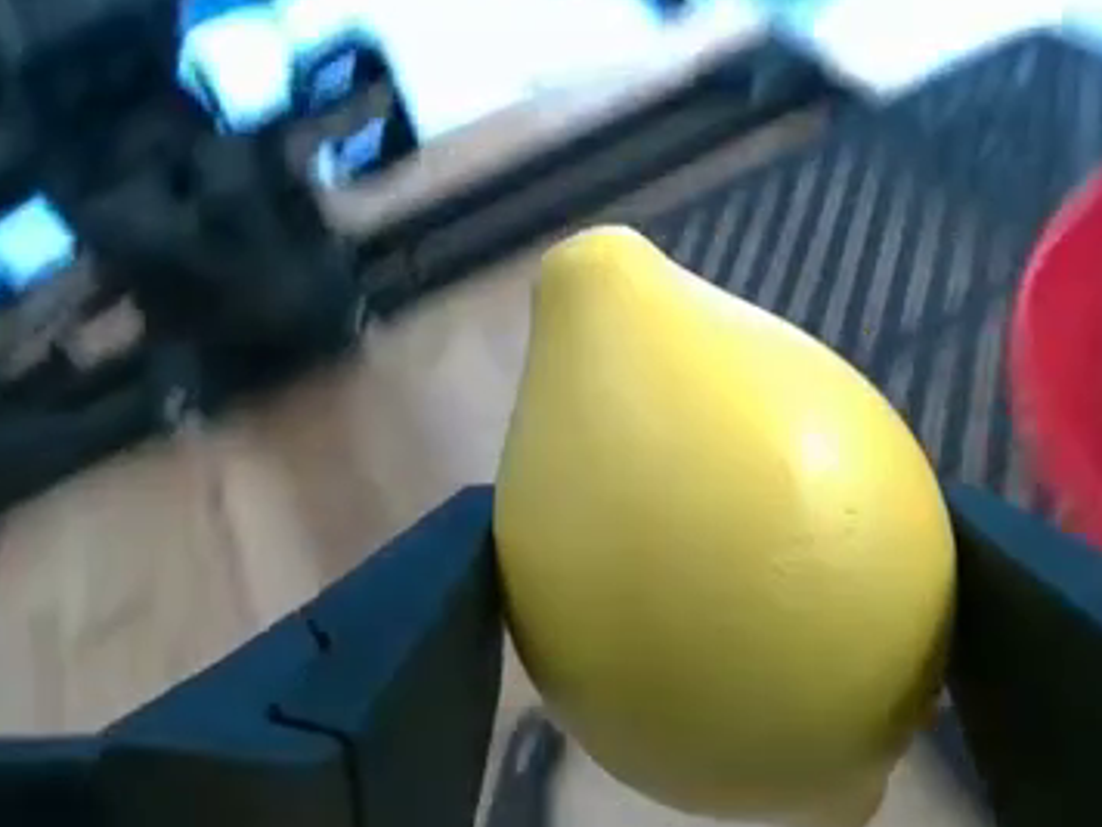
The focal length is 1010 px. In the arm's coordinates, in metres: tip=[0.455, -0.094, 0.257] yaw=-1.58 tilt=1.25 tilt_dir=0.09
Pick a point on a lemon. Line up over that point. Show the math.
Lemon: at (716, 562)
Spot straight below the gripper: (733, 519)
Gap right in the image ≈ 0.001 m
Gap up in the image ≈ -0.020 m
Image right, in the arm's axes = (cos(yaw), sin(yaw)) = (cos(-1.58), sin(-1.58)) = (-0.009, -1.000)
Image up, in the arm's axes = (-sin(yaw), cos(yaw)) = (1.000, -0.009)
Move = gap right * image right + gap up * image up = 0.001 * (-0.009, -1.000) + (-0.020) * (1.000, -0.009) = (-0.020, -0.001) m
Target = tip + move = (0.455, -0.094) + (-0.020, -0.001) = (0.435, -0.095) m
Length of the move = sqrt((-0.020)^2 + (-0.001)^2) = 0.02002 m
Already lined up (within 0.02 m)? 0.02002 >= 0.02, so no
